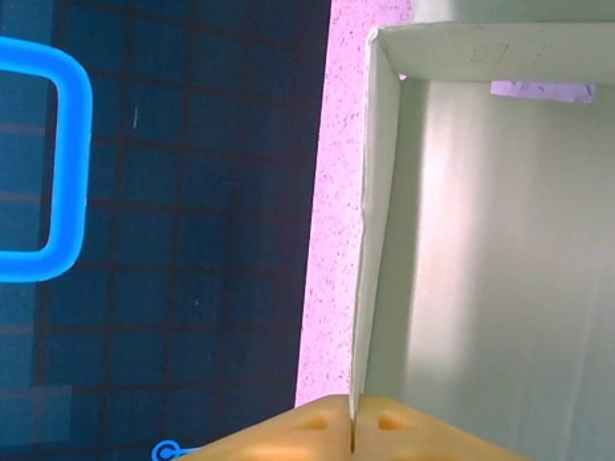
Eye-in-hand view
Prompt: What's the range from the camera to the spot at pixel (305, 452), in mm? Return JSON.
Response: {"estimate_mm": 71}

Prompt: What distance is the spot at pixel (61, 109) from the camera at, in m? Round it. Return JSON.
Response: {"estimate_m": 0.30}

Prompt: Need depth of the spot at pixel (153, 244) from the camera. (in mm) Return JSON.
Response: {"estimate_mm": 324}

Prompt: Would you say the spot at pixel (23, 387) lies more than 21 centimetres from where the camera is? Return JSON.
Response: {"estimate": true}

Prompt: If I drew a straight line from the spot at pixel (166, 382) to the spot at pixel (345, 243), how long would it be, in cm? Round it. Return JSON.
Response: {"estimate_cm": 15}

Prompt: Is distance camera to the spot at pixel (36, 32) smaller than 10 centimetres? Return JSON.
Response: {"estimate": false}

